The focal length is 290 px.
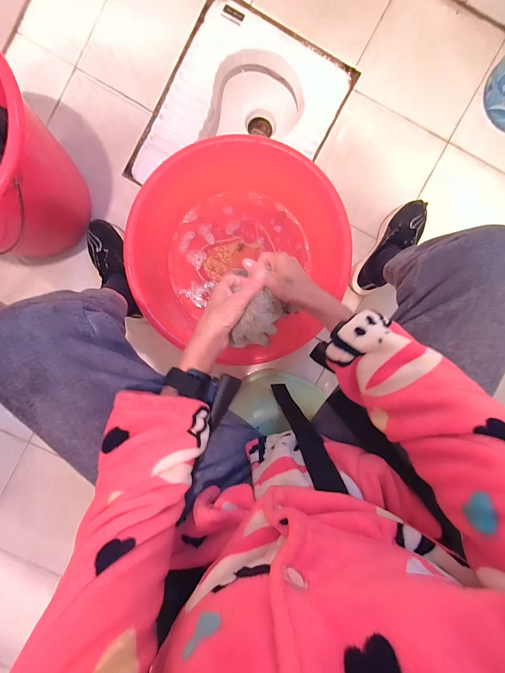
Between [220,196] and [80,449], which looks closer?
[80,449]

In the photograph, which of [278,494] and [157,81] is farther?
[157,81]

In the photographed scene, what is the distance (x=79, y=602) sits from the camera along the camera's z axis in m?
0.206

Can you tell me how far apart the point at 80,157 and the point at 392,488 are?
0.929 meters

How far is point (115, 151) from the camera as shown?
0.728 m

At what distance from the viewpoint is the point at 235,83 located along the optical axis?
82.9 centimetres

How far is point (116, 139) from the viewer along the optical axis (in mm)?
727

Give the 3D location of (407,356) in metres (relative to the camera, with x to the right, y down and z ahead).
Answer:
(0.172, 0.022, 0.315)

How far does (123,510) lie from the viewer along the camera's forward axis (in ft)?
0.881

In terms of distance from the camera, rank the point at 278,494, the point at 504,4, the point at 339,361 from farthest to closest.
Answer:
the point at 504,4 → the point at 339,361 → the point at 278,494

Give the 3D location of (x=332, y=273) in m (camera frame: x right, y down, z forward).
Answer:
(0.180, -0.142, 0.647)

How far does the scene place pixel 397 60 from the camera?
0.750 metres

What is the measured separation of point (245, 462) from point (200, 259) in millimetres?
525

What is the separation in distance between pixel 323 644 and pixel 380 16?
46.53 inches

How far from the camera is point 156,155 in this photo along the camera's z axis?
0.752 metres

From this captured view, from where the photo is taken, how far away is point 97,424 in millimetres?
309

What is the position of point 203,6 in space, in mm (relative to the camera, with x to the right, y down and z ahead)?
(-125, -838, 724)

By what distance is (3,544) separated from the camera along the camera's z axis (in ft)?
2.668

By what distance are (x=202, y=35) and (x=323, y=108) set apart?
0.360 m

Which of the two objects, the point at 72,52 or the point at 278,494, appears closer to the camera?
the point at 278,494

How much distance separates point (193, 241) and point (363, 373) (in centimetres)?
56.7

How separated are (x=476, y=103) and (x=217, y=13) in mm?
715

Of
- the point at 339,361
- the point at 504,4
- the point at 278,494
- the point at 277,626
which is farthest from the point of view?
the point at 504,4
